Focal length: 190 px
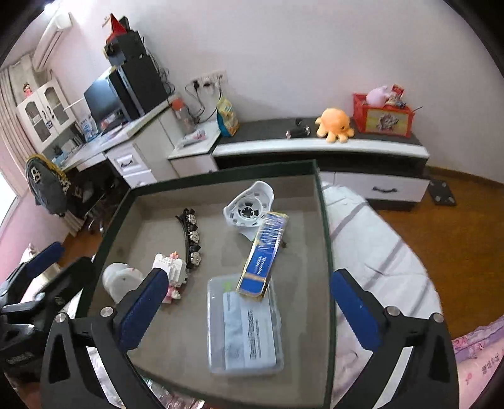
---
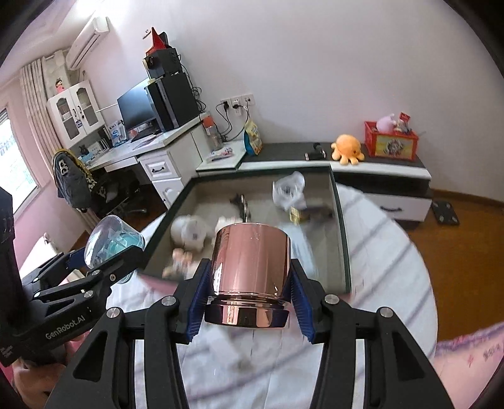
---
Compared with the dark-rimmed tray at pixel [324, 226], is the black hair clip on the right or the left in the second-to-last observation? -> Left.
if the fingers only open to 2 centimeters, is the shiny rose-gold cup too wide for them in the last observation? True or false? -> True.
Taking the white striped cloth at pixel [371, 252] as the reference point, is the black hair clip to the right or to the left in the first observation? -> Left.
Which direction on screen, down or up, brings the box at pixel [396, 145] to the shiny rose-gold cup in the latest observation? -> Down.
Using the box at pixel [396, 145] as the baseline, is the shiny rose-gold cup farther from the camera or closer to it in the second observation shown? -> Closer.
